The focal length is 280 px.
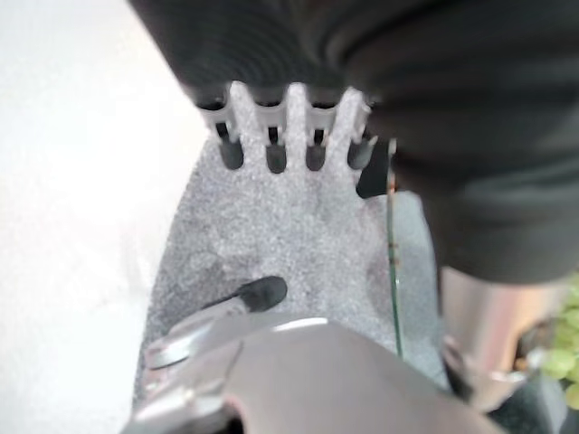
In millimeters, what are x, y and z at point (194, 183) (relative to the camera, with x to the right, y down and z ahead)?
(-241, -118, 672)

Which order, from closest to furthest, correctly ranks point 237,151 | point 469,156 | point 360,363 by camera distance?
point 469,156 < point 360,363 < point 237,151

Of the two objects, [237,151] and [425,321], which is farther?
[425,321]

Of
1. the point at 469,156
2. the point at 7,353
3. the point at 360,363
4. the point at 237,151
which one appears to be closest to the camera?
the point at 469,156

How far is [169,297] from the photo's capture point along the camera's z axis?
61.4 centimetres

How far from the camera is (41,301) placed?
1.929ft

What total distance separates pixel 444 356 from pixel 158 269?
0.651m

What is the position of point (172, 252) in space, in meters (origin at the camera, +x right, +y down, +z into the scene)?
(-0.275, 0.043, 0.633)

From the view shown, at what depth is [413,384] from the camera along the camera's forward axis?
3.25 inches

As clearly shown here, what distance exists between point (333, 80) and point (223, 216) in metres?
0.623

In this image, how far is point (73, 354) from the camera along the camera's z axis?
0.577 metres

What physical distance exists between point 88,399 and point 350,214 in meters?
0.676

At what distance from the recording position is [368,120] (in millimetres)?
56

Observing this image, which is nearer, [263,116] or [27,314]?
[263,116]

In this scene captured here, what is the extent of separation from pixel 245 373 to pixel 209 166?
652mm

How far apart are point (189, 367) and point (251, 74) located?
104mm

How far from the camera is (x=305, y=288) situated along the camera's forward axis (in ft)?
2.099

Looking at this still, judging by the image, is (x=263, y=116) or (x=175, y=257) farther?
(x=175, y=257)

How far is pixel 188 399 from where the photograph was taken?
0.094 metres

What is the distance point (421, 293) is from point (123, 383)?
0.675 meters

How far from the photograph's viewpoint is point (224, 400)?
9.2cm

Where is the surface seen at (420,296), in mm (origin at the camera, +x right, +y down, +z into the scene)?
(295, 150, 682)

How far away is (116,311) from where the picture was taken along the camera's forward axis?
605 millimetres
